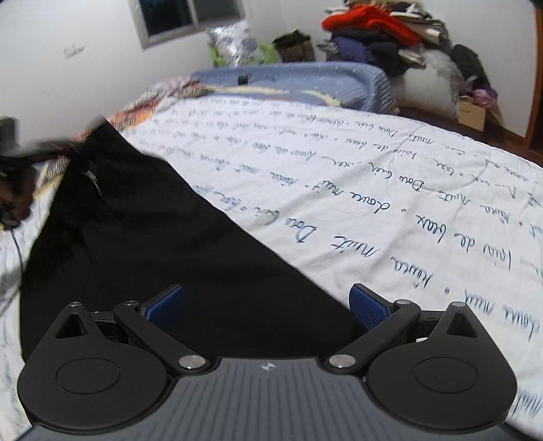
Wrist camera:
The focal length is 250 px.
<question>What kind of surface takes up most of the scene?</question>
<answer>a bed with a patterned sheet</answer>
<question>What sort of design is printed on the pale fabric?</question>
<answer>It has rows of small dark leaf-like or floral motifs.</answer>
<question>In this image, which is closer: the white bedsheet at <373, 176> or the spot at <305, 80>?</question>
<answer>white bedsheet</answer>
<question>Is the spot at pixel <428, 62> or the spot at pixel <485, 245> the nearer one?</question>
<answer>spot at pixel <485, 245></answer>
<question>How far apart are the spot at <305, 80> and the white bedsheet at <373, 176> in real space, point to point (centimetres)? Digits only.</question>
<answer>79.9</answer>
<question>Which one is farther, camera-wise: the spot at pixel <363, 28> or the spot at pixel <455, 234>?</question>
<answer>spot at pixel <363, 28></answer>
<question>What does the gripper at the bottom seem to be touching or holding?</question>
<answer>a piece of black cloth</answer>
